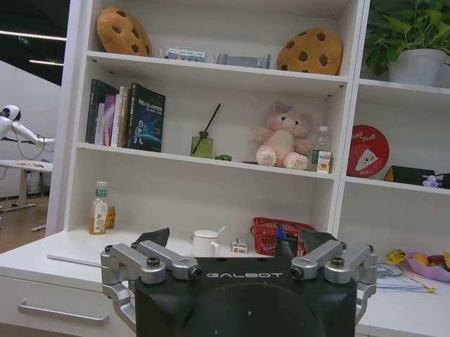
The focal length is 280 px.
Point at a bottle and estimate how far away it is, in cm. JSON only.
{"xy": [99, 210], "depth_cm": 104.0}
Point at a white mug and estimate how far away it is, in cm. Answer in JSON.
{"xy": [205, 246], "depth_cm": 87.5}
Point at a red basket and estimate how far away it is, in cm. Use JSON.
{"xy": [264, 229], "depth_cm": 103.5}
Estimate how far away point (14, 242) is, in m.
2.72
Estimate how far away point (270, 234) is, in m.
1.04
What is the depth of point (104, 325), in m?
0.68
